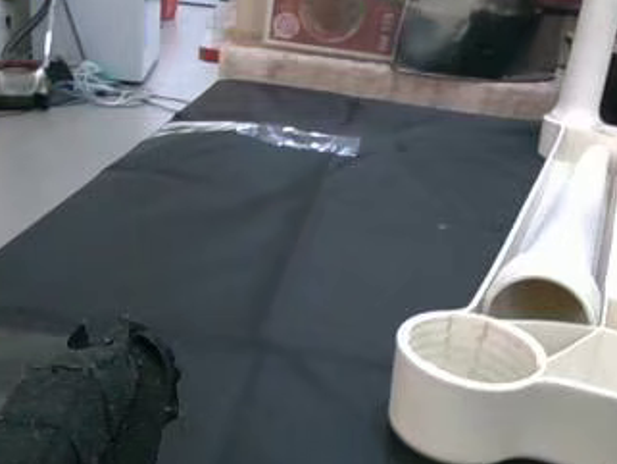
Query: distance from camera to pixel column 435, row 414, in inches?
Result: 10.7
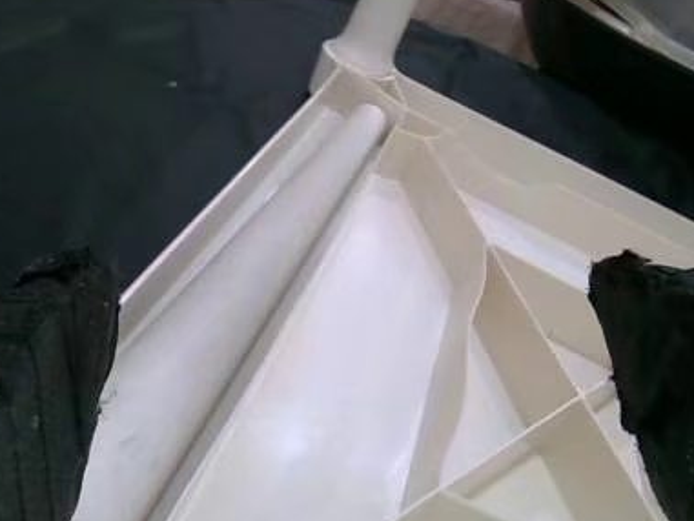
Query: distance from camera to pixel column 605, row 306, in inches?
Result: 4.2
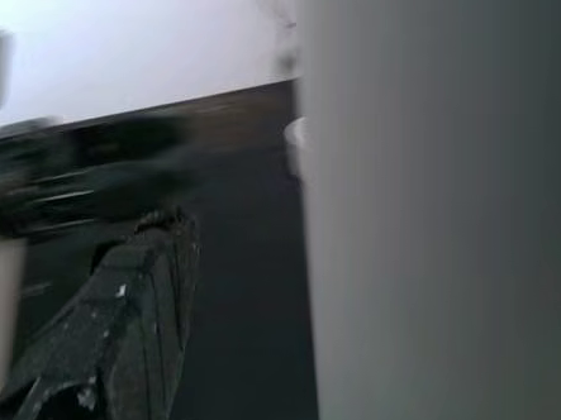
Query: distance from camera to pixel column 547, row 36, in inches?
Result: 2.4
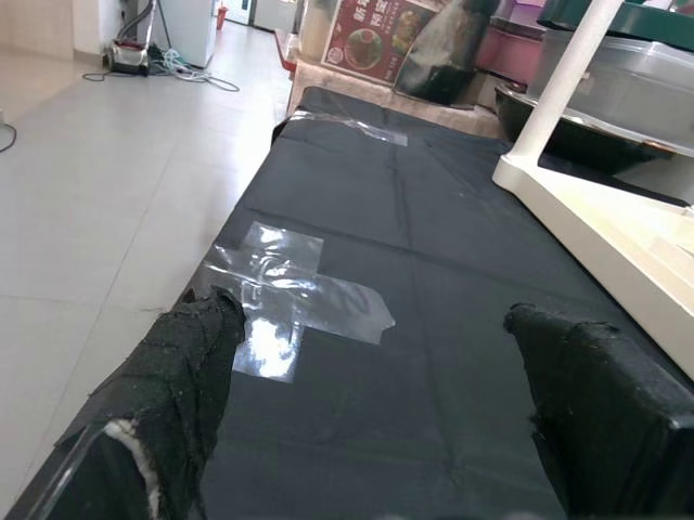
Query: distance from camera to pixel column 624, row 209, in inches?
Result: 24.9
